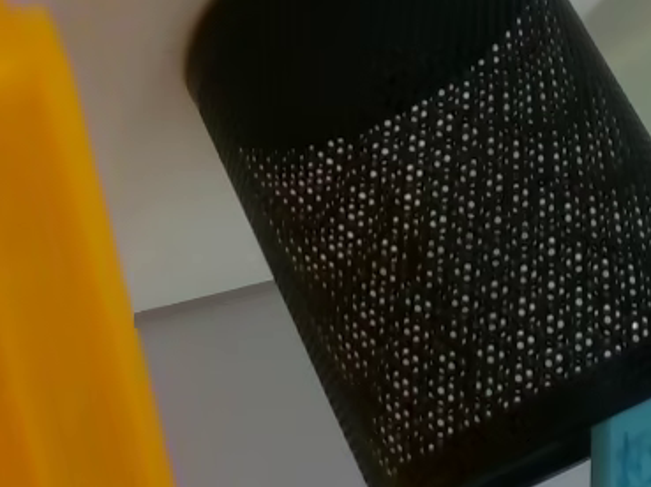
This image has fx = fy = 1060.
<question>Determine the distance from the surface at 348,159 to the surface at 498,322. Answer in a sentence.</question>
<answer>It comes to 1.6 in.</answer>
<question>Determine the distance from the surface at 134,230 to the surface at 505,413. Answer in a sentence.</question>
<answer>It comes to 5.9 in.</answer>
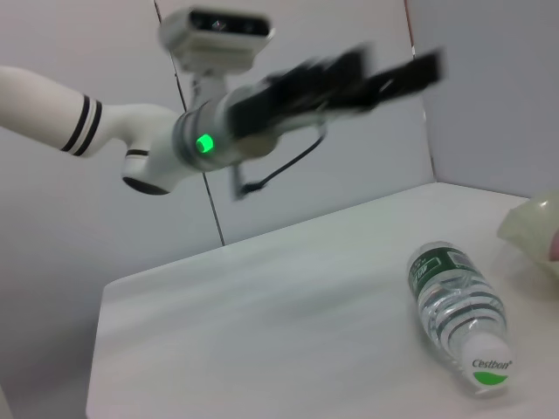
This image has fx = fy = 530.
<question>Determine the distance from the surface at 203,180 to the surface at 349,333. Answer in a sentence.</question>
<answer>It comes to 17.9 in.</answer>
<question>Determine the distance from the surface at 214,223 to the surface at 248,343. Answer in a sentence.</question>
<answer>It comes to 15.5 in.</answer>
